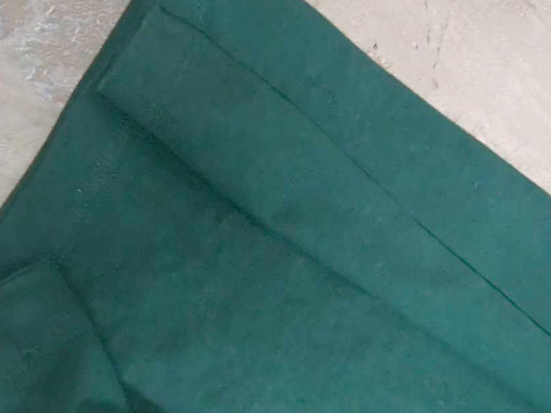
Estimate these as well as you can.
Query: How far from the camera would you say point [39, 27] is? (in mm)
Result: Approx. 170 mm.
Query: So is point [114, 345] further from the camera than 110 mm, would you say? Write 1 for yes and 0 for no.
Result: 1
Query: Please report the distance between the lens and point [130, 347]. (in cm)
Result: Approx. 15.7 cm.
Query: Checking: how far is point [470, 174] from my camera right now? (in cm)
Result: Approx. 23.2 cm.
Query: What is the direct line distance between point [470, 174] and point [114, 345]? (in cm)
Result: Approx. 18.1 cm.
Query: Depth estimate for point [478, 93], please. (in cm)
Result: Approx. 25.8 cm.
